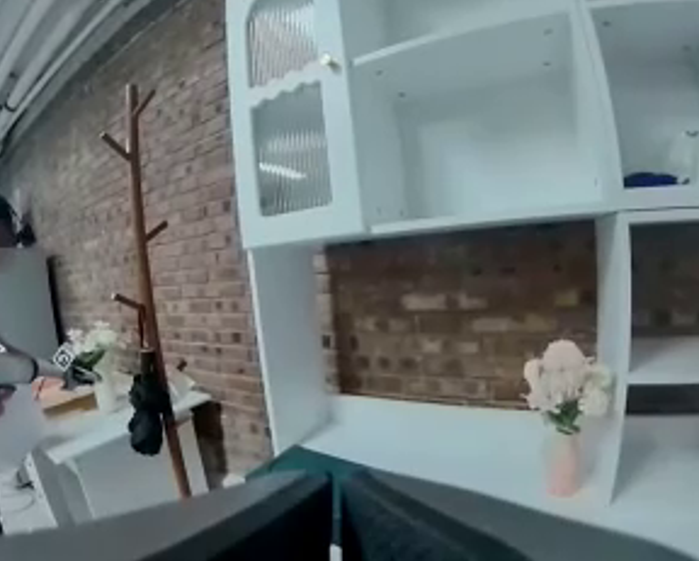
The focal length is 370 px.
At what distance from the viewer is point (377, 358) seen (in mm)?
1019

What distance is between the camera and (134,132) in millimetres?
817

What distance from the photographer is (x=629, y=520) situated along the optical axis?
459 millimetres

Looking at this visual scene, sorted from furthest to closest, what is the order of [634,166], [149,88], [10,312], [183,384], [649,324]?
[10,312]
[149,88]
[183,384]
[649,324]
[634,166]

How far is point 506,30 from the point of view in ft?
1.71

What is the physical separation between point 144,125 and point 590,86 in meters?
1.63

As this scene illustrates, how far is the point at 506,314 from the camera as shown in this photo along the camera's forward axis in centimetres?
84.4

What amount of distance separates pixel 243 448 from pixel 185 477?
45.8 centimetres

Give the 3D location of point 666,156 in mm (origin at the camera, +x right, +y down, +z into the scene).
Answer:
(611, -243, 568)

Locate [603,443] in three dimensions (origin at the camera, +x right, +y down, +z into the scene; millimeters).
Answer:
(431, 270, 518)

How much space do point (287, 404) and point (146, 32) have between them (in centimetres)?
172.9

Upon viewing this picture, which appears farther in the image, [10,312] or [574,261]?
[10,312]

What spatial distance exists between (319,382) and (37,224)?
2.61m

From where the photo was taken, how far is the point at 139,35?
141.0cm

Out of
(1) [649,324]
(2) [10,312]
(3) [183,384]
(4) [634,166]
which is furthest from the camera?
(2) [10,312]

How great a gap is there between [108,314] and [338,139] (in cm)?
173.1

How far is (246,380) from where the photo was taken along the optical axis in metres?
1.27

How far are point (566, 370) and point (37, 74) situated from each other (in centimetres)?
274.3

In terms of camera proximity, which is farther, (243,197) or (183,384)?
(183,384)

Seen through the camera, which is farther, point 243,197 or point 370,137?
point 243,197

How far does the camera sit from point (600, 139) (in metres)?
0.47

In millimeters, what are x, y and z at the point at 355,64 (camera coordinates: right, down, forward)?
(14, -401, 628)

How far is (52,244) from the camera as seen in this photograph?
2046 mm
